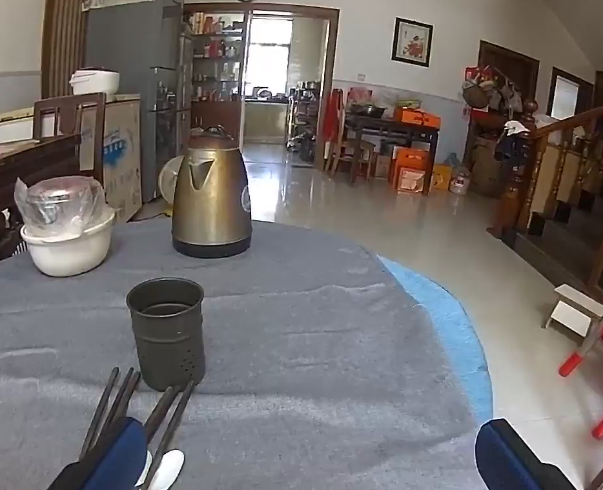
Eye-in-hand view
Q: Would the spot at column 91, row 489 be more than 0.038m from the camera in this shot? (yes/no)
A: Yes.
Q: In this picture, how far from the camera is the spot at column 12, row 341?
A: 0.43m.
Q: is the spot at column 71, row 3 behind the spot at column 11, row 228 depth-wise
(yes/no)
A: Yes.
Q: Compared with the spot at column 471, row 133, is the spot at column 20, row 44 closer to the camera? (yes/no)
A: Yes.
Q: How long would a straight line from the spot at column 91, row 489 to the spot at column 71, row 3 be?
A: 3.29m.
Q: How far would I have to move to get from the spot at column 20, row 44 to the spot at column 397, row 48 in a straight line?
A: 3.93m.
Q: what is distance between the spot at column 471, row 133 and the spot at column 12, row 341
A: 5.17m.
